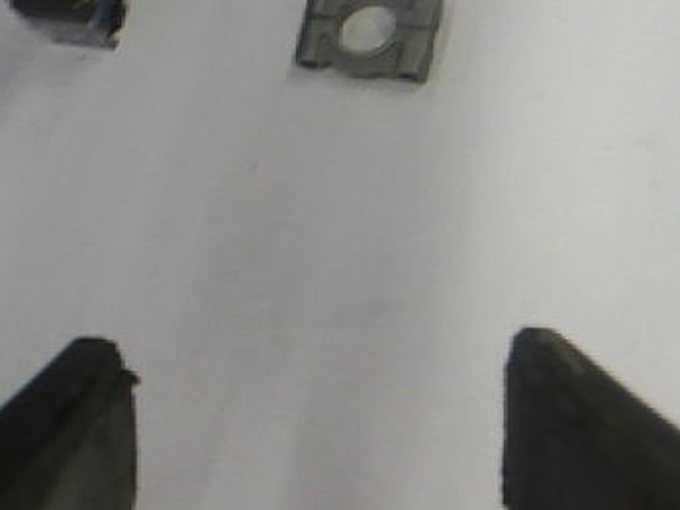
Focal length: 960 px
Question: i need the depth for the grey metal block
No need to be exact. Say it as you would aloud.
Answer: Three hundred seventy-four millimetres.

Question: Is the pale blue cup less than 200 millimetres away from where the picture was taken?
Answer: Not visible.

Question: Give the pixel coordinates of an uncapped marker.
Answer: Not in frame.

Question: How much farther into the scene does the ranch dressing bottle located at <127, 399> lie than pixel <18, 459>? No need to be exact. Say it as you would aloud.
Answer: Not visible.

